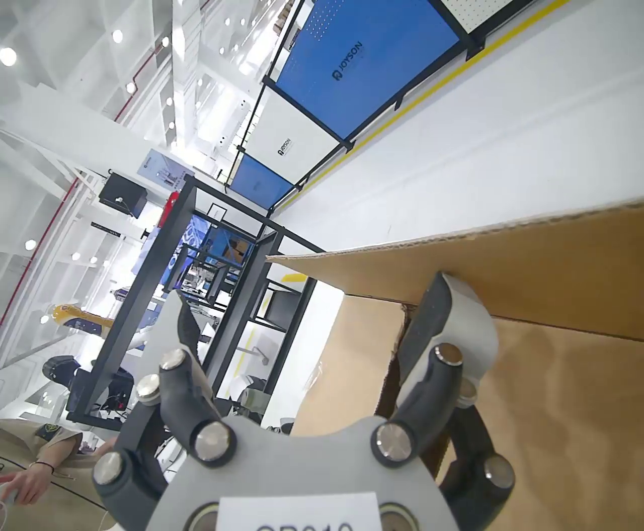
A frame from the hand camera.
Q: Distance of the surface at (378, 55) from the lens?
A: About 6.1ft.
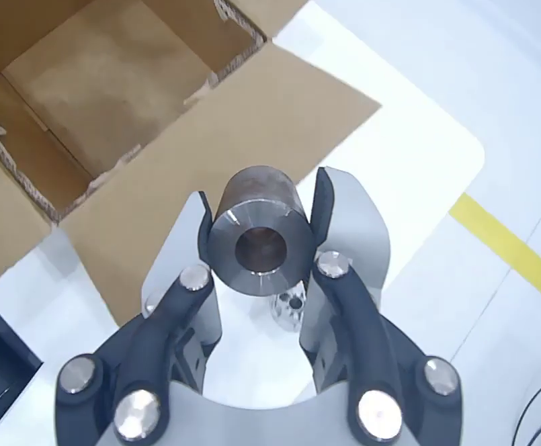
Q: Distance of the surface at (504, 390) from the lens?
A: About 3.3ft.
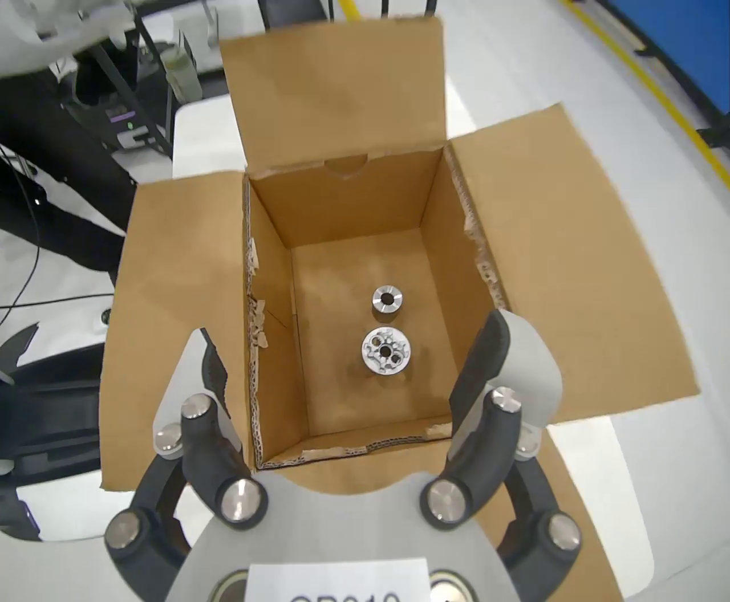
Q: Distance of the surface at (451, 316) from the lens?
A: About 1.2ft.
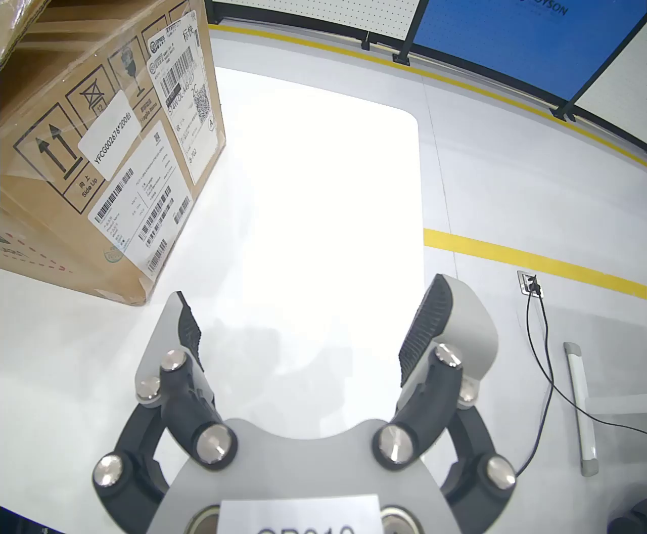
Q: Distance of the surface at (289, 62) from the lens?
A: About 5.1ft.
